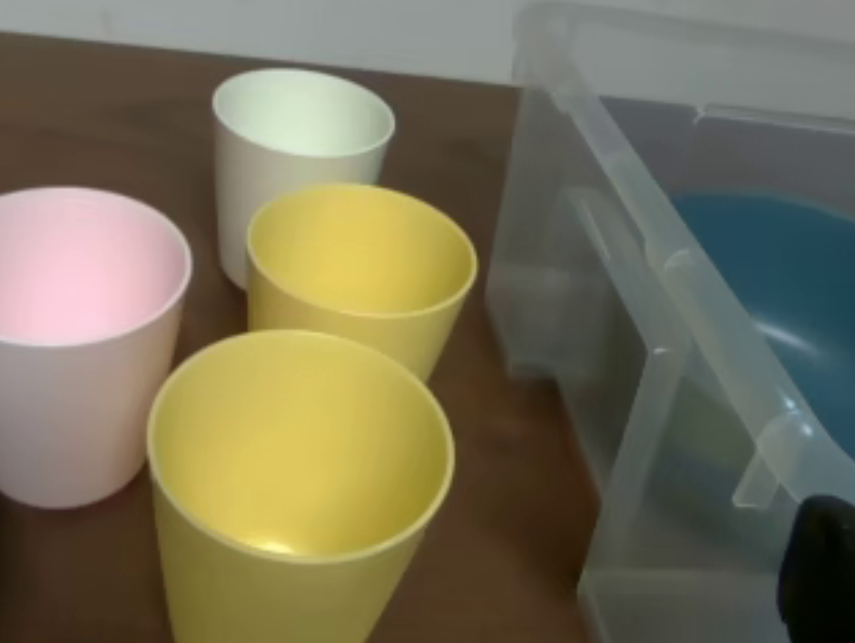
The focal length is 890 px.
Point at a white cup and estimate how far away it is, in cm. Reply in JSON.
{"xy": [303, 123], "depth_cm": 39.0}
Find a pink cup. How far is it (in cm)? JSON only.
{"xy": [55, 271], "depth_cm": 29.5}
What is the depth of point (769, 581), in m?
0.178
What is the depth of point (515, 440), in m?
0.343
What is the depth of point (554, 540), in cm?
30.5
